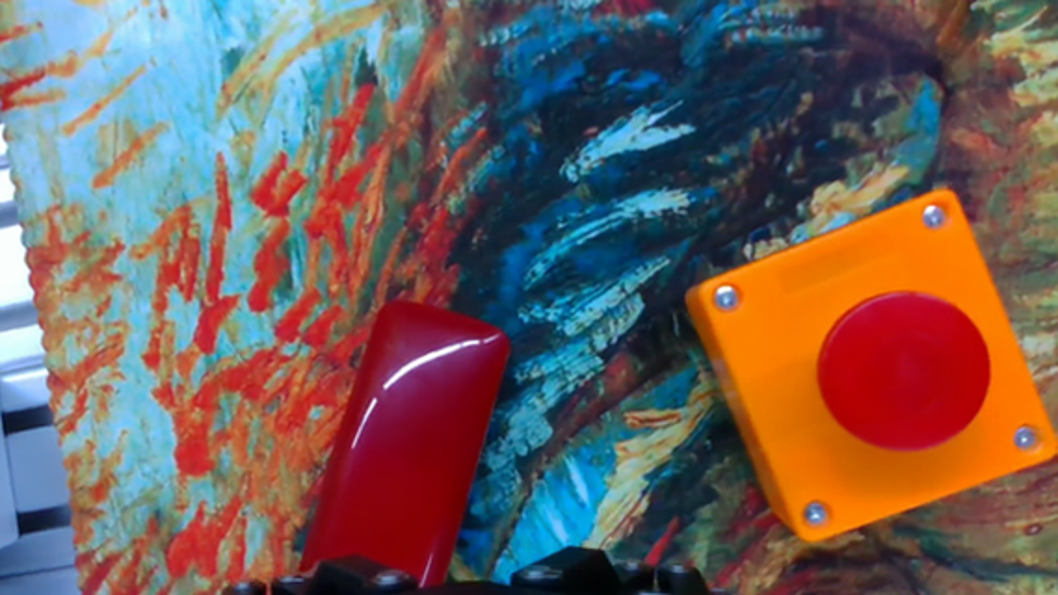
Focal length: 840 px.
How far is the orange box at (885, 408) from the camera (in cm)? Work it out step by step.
Real size ≈ 7.7 cm
Opposite edges: (819, 238), (922, 503)
Size in pixels = √((922 − 819)² + (503 − 238)²) = 284 px
Depth = focal length × real size / size in pixels = 840 × 7.7 / 284 = 22.8 cm
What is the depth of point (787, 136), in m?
0.293
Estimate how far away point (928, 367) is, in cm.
20.6
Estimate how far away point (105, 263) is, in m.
0.325
